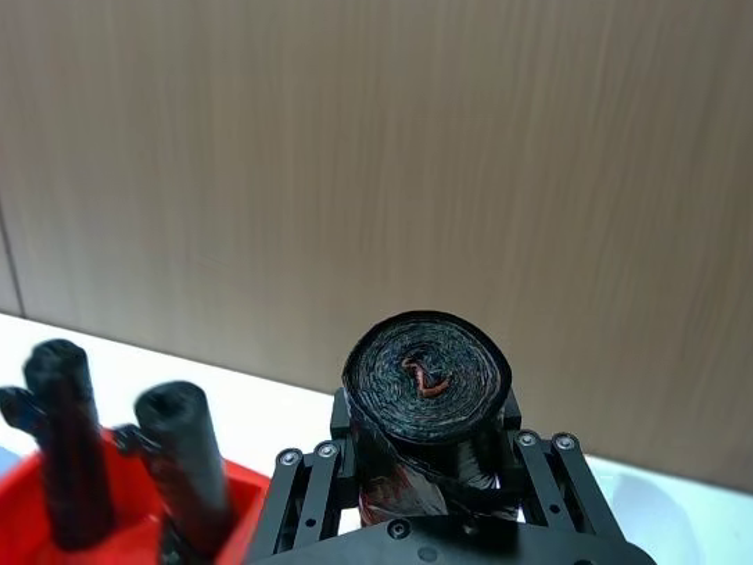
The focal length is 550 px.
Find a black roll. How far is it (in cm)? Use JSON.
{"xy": [427, 381], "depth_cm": 13.0}
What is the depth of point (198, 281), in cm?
56.1
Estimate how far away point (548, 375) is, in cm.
49.7
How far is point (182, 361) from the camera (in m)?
0.604
